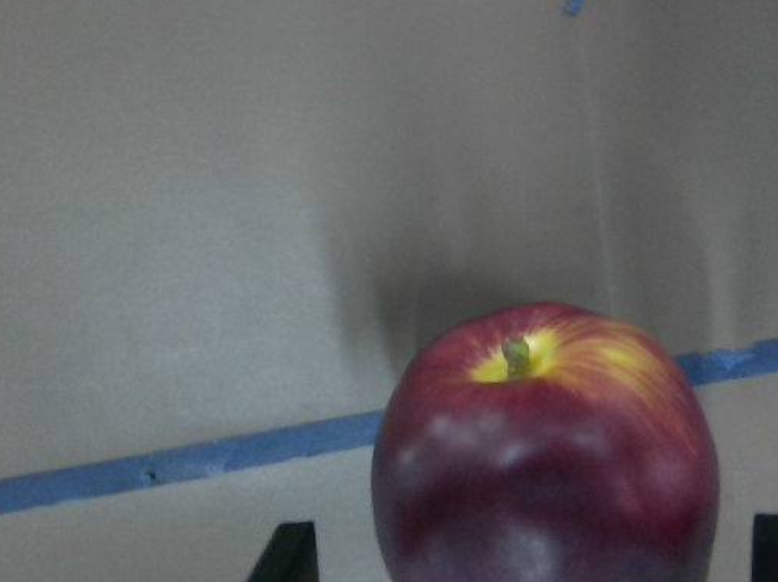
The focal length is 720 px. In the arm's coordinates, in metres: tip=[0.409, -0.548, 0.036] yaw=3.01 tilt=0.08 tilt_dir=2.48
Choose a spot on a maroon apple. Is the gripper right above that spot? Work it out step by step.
Maroon apple: at (546, 475)
Spot straight below the gripper: (529, 533)
Gap right in the image ≈ 0.001 m
Gap up in the image ≈ 0.025 m
Image right, in the arm's axes = (cos(yaw), sin(yaw)) = (cos(3.01), sin(3.01)) = (-0.991, 0.131)
Image up, in the arm's axes = (-sin(yaw), cos(yaw)) = (-0.131, -0.991)
Move = gap right × image right + gap up × image up = 0.001 × (-0.991, 0.131) + 0.025 × (-0.131, -0.991) = (-0.004, -0.025) m
New position = tip + move = (0.409, -0.548) + (-0.004, -0.025) = (0.405, -0.573) m
Length of the move = √((-0.004)² + (-0.025)²) = 0.025 m
Lined up (within 0.02 m)? 0.025 ≥ 0.02, so no
